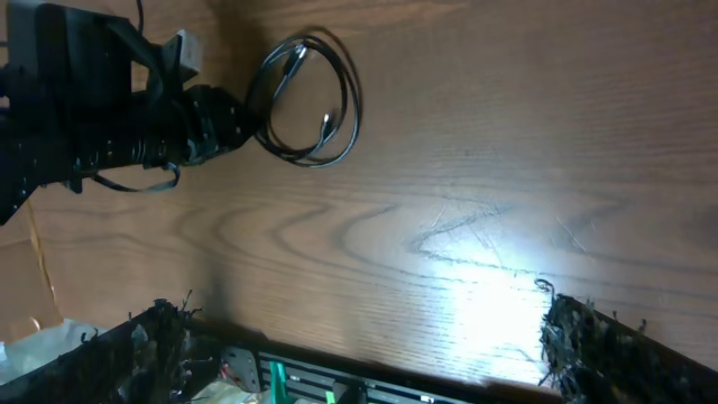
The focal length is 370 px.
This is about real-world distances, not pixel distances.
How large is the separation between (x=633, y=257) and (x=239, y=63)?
17.90 inches

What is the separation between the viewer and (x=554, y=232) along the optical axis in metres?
0.323

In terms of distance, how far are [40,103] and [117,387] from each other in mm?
269

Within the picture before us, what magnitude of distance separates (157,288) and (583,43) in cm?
69.3

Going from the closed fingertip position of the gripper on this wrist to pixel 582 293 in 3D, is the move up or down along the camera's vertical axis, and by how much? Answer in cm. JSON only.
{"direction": "down", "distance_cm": 4.8}

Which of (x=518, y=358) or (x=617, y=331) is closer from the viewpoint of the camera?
(x=617, y=331)

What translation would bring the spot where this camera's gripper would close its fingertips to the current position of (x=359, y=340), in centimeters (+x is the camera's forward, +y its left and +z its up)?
(35.6, -0.5, -13.9)

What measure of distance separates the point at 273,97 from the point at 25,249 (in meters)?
0.784

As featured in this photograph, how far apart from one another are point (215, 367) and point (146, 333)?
0.544 m

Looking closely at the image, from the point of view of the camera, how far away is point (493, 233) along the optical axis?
13.71 inches

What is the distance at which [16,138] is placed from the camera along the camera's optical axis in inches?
9.18

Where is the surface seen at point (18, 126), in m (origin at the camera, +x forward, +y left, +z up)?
(0.240, 0.224, 0.049)

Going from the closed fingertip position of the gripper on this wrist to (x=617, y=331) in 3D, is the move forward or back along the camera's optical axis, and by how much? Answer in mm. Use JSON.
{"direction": "back", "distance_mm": 26}

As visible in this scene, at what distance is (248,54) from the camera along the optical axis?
43.6cm

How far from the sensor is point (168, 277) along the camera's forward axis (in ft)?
2.012

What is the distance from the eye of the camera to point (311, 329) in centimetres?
48.5

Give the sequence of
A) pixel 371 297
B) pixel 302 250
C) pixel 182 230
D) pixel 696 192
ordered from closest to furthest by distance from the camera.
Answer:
pixel 696 192, pixel 371 297, pixel 302 250, pixel 182 230

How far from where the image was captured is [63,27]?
0.251 meters

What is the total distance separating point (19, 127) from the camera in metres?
0.240

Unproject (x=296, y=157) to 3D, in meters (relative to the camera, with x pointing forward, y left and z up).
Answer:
(0.433, 0.070, 0.050)

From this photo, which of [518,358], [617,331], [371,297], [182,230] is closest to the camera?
[617,331]

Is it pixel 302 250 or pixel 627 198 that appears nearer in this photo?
pixel 627 198

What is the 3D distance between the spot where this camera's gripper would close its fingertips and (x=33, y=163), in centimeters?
26.9

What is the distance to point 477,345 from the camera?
38.0cm

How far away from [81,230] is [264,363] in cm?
49.5

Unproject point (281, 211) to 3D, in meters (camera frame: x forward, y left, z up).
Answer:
(0.465, 0.095, -0.014)
